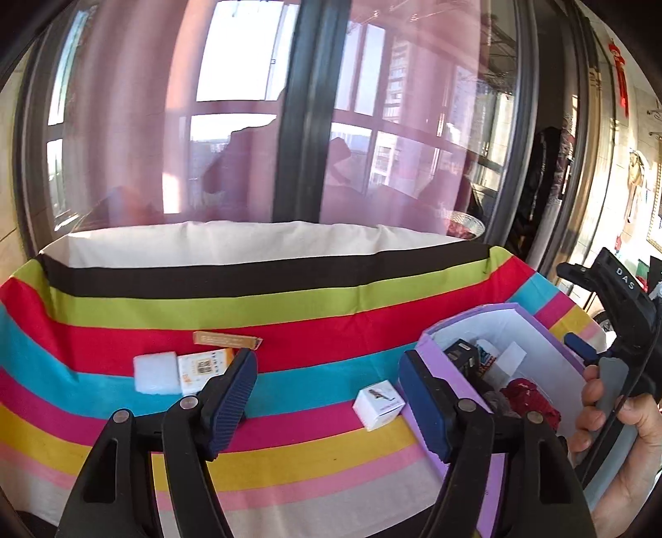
Compute the depth of point (365,440) in camera coordinates. Report lengths in inches. Number only.
9.9
From where this photo was taken, how far away is point (489,149) (inches)? Number only.
20.0
If you measured from the camera, would point (360,440) or point (180,106) be closer?
point (360,440)
Tell me which of point (425,198) and point (282,282) is more distant from the lens.
point (425,198)
